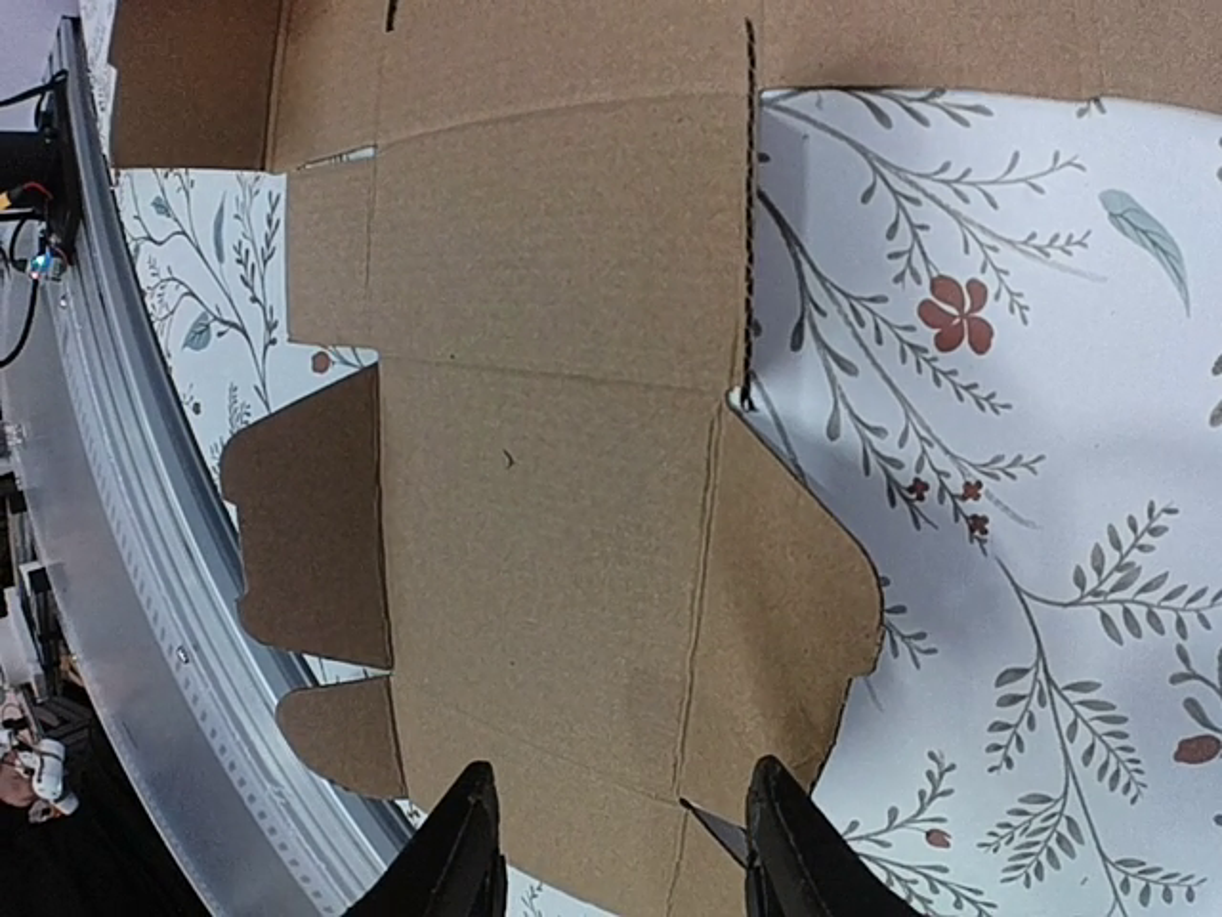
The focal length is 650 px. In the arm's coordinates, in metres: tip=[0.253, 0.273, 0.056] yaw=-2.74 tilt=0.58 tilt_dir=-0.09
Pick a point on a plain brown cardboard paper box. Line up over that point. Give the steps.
Plain brown cardboard paper box: pixel (621, 612)
Going straight down, the gripper lands at: (726, 672)
Error right in the picture ≈ -0.027 m
Error up in the picture ≈ 0.009 m
Picture right, in the arm's axes = (cos(yaw), sin(yaw)) = (cos(-2.74), sin(-2.74)) = (-0.920, -0.391)
Picture up, in the arm's axes = (-sin(yaw), cos(yaw)) = (0.391, -0.920)
Move = error right · picture right + error up · picture up = -0.027 · (-0.920, -0.391) + 0.009 · (0.391, -0.920) = (0.028, 0.002) m
Target = tip + move = (0.253, 0.273) + (0.028, 0.002) = (0.281, 0.275) m
Length of the move = √(0.028² + 0.002²) = 0.028 m
Lined up before the move (within 0.02 m)? 0.028 ≥ 0.02, so no
